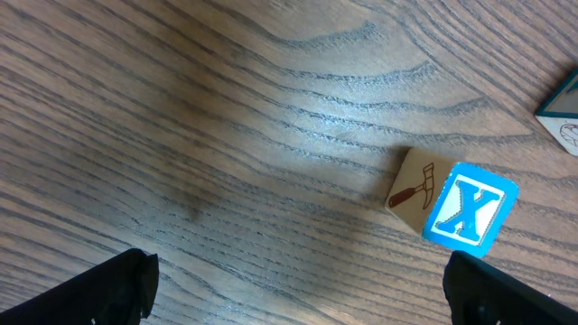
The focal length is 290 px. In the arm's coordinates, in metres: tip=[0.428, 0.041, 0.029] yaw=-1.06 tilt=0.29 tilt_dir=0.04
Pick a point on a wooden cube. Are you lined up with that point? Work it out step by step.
Wooden cube: at (450, 199)
Where the gripper would land: (276, 223)
Offset right in the image ~ 0.060 m
Offset up in the image ~ 0.019 m
Image right, in the arm's axes = (cos(yaw), sin(yaw)) = (cos(-1.06), sin(-1.06)) = (0.489, -0.872)
Image up, in the arm's axes = (-sin(yaw), cos(yaw)) = (0.872, 0.489)
Move = offset right * image right + offset up * image up = 0.060 * (0.489, -0.872) + 0.019 * (0.872, 0.489) = (0.046, -0.043) m
Target = tip + move = (0.428, 0.041) + (0.046, -0.043) = (0.474, -0.002) m
Length of the move = sqrt(0.046**2 + (-0.043)**2) = 0.063 m
Lined up (within 0.02 m)? 0.063 >= 0.02, so no
